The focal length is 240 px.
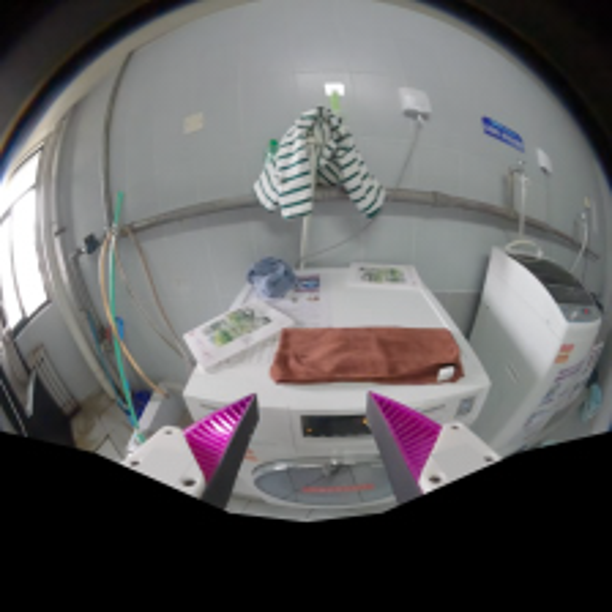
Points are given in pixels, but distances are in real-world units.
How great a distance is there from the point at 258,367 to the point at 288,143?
1.825 ft

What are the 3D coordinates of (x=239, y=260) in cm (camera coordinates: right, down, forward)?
(-26.4, -17.4, 90.2)

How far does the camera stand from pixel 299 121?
1.616 ft

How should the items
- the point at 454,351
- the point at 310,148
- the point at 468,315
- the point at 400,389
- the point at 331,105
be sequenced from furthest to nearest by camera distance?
1. the point at 468,315
2. the point at 331,105
3. the point at 310,148
4. the point at 454,351
5. the point at 400,389

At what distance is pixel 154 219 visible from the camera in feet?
2.474

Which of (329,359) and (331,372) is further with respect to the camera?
(329,359)

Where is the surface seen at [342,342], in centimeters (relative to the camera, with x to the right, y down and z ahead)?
(7.2, 7.4, 46.3)

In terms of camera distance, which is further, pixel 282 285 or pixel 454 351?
pixel 282 285

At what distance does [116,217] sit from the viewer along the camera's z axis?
0.800m

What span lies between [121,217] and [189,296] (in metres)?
0.553

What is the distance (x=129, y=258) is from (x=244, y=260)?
637mm

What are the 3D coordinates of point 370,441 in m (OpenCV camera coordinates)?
(0.116, 0.248, 0.374)

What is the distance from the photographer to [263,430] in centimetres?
38.6

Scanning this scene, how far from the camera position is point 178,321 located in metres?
1.073

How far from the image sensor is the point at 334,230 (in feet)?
2.679

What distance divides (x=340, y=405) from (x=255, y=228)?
699 mm

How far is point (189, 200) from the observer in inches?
31.09

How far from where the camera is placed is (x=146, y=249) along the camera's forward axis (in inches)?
35.45

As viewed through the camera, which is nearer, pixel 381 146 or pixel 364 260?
pixel 381 146

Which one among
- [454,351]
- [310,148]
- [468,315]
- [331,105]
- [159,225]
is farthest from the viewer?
[468,315]

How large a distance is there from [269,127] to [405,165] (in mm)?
493

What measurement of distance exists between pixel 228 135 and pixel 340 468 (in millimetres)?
1061

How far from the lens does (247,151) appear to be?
0.698 meters
